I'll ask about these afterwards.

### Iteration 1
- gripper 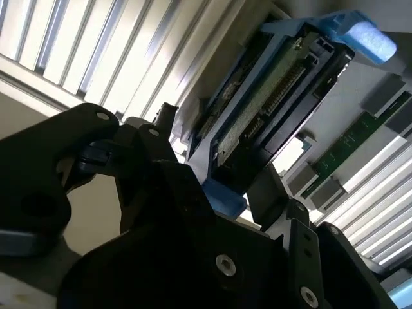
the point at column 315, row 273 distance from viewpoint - 0.079 meters
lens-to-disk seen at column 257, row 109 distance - 0.102 meters
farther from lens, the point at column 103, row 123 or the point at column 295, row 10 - the point at column 295, row 10

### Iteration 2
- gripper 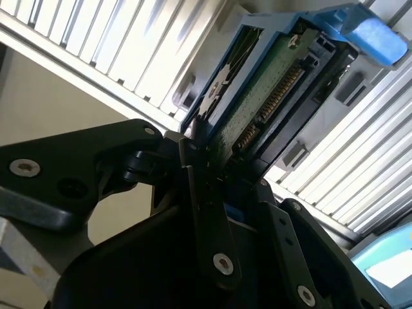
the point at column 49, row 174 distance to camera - 0.068 meters
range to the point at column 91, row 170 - 0.077 meters

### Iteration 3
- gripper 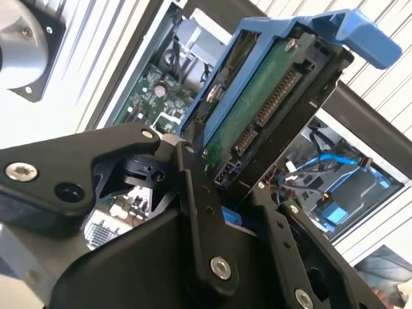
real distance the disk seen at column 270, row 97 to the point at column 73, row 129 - 0.512 meters
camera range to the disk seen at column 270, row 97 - 0.106 meters
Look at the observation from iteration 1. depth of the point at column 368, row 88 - 0.237 meters
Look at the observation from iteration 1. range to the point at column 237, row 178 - 0.110 meters
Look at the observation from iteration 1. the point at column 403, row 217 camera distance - 0.323 meters
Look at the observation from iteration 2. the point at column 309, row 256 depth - 0.098 meters
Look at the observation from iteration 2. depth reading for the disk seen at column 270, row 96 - 0.109 meters
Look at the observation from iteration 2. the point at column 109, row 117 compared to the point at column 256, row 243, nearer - the point at column 256, row 243
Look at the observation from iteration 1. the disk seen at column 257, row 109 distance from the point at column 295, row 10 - 0.155 meters
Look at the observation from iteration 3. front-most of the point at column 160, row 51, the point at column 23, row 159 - the point at column 23, row 159
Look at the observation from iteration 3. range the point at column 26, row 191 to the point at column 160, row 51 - 0.424 meters
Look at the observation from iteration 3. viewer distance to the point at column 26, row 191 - 0.061 meters
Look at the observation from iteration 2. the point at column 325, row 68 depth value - 0.098 meters
